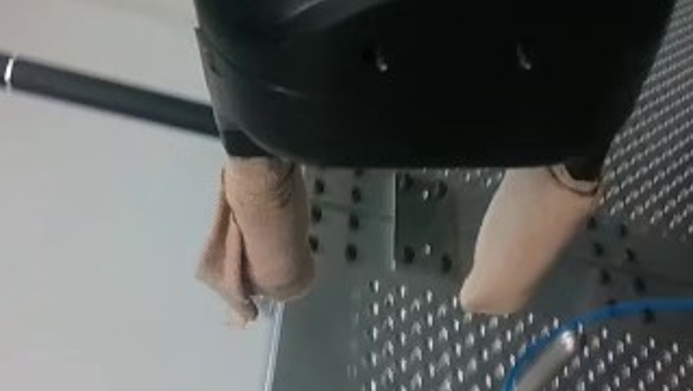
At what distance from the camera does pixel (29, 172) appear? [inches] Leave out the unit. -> 18.7
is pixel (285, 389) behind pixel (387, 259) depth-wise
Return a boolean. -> False
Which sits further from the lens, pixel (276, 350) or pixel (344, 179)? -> pixel (344, 179)
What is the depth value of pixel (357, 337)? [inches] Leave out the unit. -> 17.3
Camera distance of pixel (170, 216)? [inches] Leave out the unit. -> 18.9
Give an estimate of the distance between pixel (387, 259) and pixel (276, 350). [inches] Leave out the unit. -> 4.6
